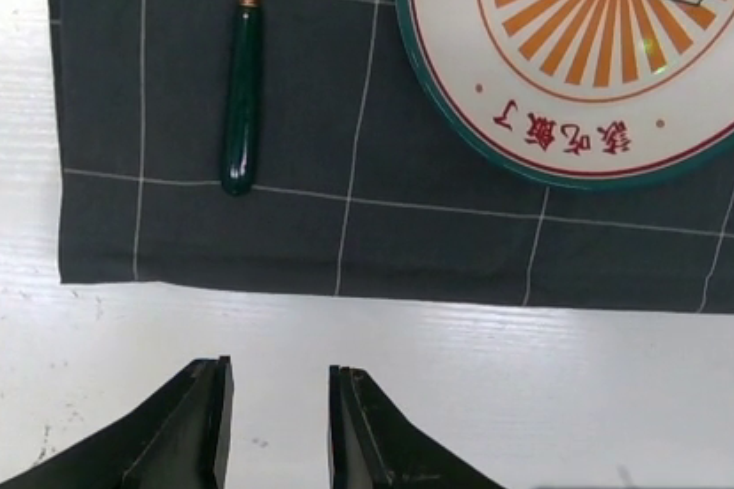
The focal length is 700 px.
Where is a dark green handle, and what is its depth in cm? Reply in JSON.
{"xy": [242, 121], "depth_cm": 31.0}
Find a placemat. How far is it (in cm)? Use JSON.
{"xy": [371, 204], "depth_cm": 33.5}
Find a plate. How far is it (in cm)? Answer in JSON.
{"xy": [609, 23], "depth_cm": 30.5}
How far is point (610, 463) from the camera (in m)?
0.425
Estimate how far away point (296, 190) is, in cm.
33.1
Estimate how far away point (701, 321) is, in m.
0.383
